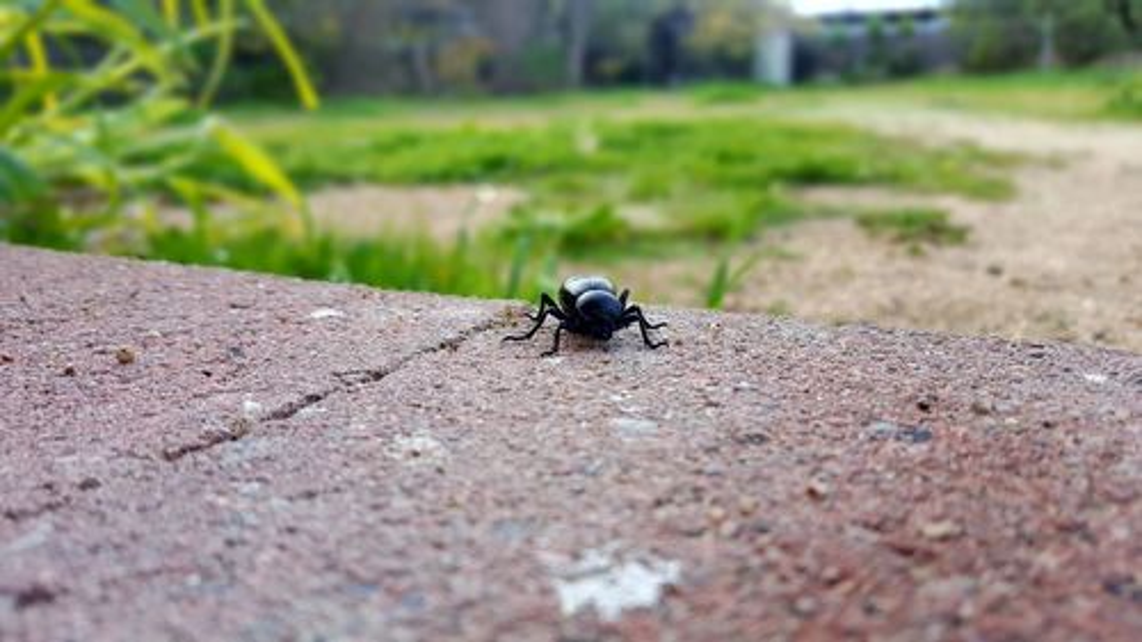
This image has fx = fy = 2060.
how far away is the black beetle @ column 590, row 311 from the camera in this shot
Use inches.
12.8

